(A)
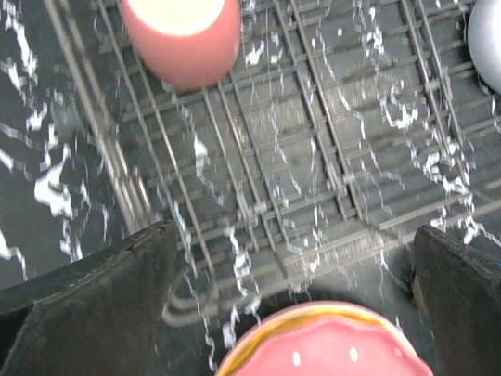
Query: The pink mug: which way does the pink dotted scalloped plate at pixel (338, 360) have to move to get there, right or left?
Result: left
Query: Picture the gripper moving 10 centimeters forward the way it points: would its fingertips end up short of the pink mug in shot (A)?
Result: yes
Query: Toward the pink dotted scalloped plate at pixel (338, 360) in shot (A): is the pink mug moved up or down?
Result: down
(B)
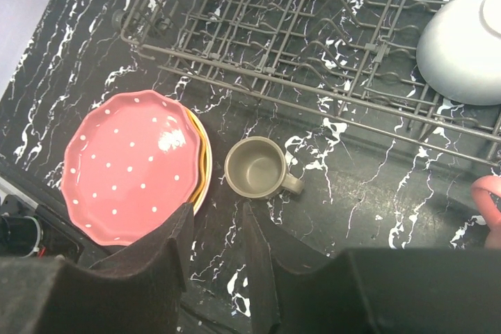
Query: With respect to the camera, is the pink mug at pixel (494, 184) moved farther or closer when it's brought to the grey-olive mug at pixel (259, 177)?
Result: farther
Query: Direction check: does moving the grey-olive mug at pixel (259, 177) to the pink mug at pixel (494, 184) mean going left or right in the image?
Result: right
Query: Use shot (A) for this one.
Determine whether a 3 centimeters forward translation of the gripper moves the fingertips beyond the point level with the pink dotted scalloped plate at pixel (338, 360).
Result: yes
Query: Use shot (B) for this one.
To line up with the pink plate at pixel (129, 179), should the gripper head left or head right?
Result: left
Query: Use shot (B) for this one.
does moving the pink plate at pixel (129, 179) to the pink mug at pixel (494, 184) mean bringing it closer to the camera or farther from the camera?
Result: closer
